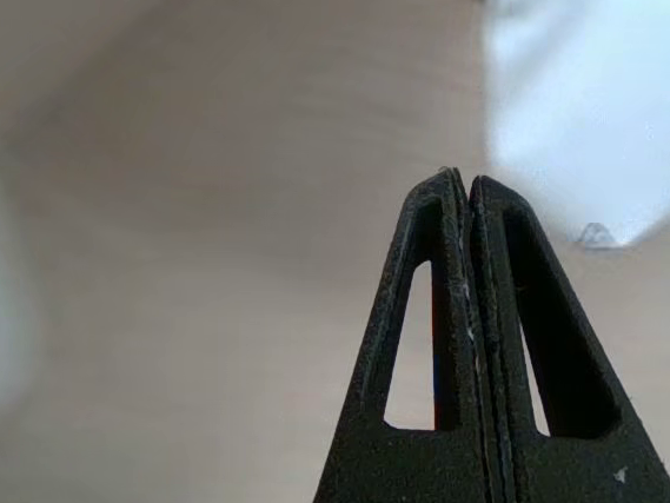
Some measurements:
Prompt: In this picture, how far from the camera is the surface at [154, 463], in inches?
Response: Approximately 10.9 inches.

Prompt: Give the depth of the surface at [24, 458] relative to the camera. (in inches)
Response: Approximately 10.8 inches.

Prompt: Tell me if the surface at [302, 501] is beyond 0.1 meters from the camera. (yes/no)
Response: Yes.

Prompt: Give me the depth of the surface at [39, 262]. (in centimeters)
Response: Approximately 32.4 centimeters.

